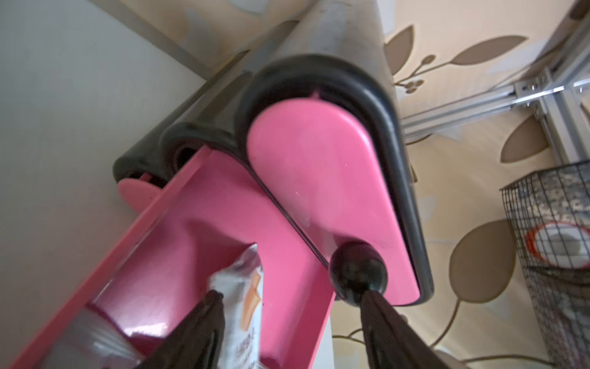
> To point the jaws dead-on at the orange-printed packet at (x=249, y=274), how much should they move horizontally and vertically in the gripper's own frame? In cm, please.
3.2 to the left / 3.2 down
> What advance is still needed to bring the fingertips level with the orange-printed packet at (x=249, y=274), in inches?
1.6
